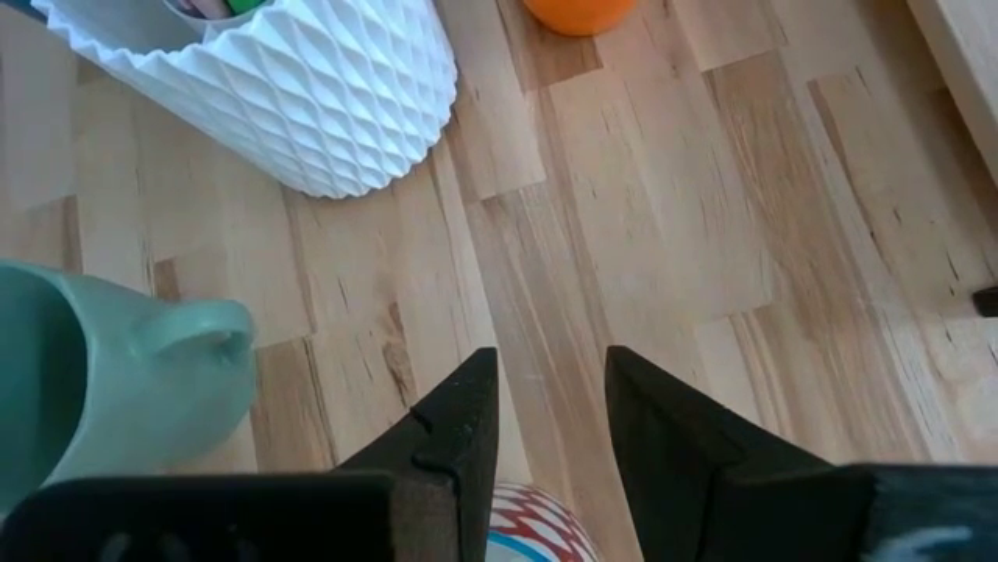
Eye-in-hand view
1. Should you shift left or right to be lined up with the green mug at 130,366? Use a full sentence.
To line up with the green mug at 130,366, the gripper must shift left.
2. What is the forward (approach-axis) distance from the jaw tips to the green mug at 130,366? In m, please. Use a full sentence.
Projected onto the approach axis, the distance from the fingertips to the green mug at 130,366 comes to 0.057 m.
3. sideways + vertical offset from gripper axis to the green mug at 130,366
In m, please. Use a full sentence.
Aligning the claw with the green mug at 130,366 in the tool frame takes 0.143 m to the left and 0.033 m down.
